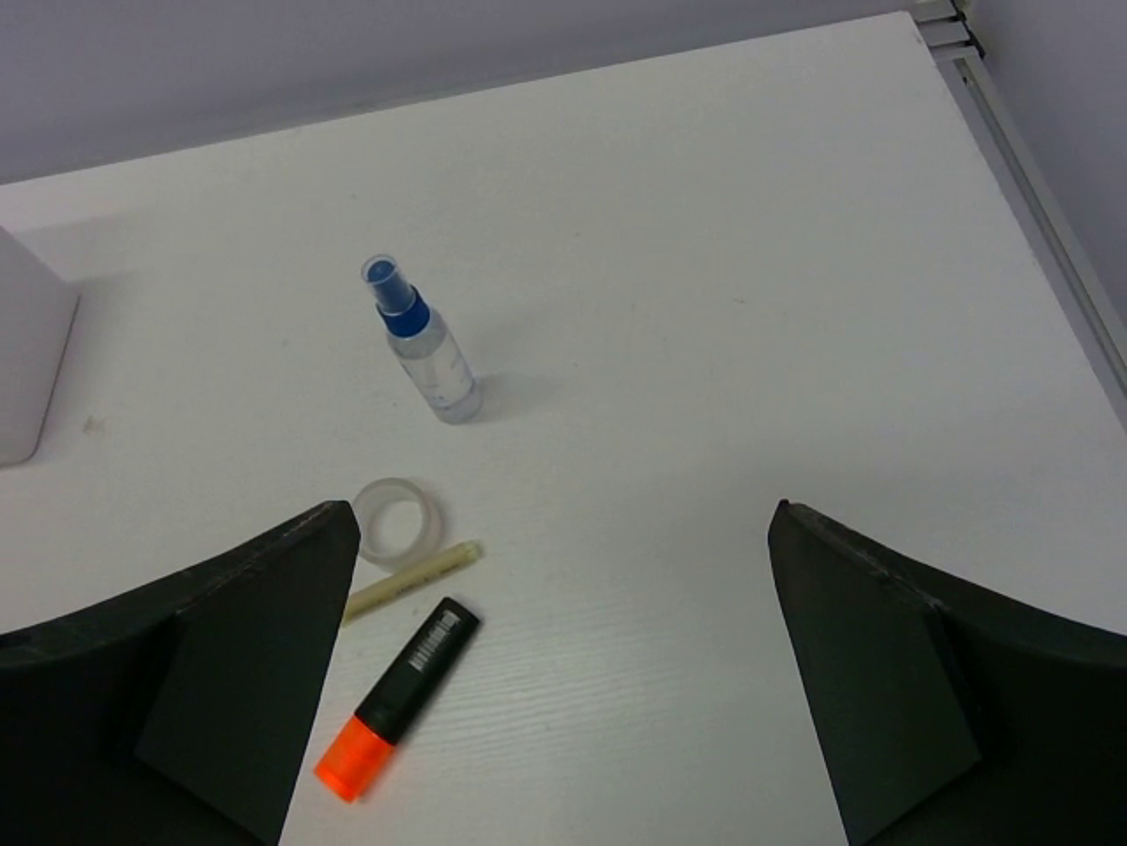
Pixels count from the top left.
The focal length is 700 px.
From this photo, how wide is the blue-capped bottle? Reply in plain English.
Somewhere near 0.030 m.
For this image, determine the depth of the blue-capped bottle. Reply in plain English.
Around 0.354 m.
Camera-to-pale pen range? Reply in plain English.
About 0.376 m.
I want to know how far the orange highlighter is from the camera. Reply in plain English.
Roughly 0.343 m.
